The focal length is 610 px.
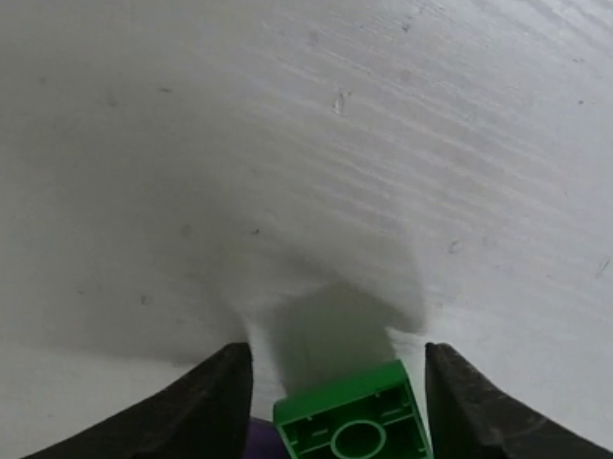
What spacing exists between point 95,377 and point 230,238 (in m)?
0.049

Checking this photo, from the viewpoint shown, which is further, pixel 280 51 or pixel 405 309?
pixel 405 309

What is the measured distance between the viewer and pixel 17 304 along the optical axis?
137 millimetres

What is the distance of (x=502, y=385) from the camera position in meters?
0.163

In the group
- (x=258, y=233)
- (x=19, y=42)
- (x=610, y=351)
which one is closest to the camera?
(x=19, y=42)

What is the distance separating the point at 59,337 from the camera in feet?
0.463

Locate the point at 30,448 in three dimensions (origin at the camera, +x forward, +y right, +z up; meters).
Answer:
(0.154, -0.070, -0.056)

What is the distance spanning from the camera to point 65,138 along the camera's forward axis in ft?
0.402

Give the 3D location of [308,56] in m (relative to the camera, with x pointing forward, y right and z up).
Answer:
(0.120, 0.001, 0.033)

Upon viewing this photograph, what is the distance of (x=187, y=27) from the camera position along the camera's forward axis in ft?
0.381

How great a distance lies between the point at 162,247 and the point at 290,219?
0.028m

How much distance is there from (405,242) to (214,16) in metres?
0.062

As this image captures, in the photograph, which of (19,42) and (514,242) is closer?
(19,42)

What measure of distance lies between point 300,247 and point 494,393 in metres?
0.055

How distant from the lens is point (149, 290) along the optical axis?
5.45 inches

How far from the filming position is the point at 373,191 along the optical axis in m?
0.134

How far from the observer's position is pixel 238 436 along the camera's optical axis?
13.0 centimetres

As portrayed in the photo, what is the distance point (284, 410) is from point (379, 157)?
0.060m

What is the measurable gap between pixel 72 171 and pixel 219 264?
3.5 cm

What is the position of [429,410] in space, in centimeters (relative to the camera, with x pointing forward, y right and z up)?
(13.0, 2.7, -4.0)

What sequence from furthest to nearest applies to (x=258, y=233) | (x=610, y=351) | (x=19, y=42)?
1. (x=610, y=351)
2. (x=258, y=233)
3. (x=19, y=42)

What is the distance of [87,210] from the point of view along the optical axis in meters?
0.129
